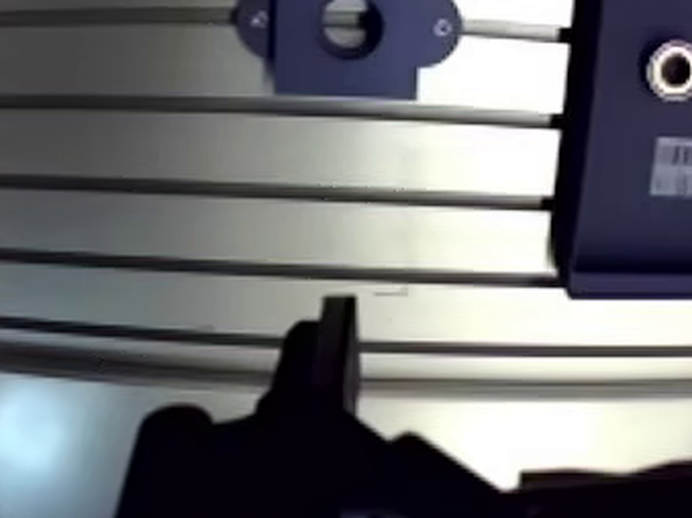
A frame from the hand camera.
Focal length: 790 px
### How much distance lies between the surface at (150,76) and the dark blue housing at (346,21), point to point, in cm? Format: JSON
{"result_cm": 11.4}

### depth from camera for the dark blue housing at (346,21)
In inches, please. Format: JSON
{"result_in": 16.1}

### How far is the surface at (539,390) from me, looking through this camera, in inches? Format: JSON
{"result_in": 19.7}

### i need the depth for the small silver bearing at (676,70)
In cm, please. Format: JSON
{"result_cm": 40.3}

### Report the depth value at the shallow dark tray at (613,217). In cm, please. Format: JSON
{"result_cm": 44.2}

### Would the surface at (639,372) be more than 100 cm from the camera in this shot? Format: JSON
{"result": false}

